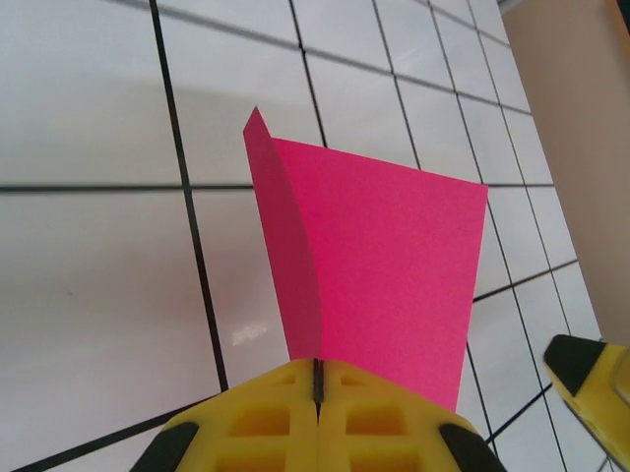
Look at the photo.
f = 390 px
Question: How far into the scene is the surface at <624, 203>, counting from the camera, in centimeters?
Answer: 49.8 cm.

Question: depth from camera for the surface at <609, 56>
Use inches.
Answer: 19.8 in.

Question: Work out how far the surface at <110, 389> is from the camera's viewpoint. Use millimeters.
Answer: 150 mm.

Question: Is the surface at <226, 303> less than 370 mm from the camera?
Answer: Yes.

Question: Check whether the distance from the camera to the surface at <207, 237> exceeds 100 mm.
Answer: Yes.

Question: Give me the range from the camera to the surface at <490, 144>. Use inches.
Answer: 16.4 in.

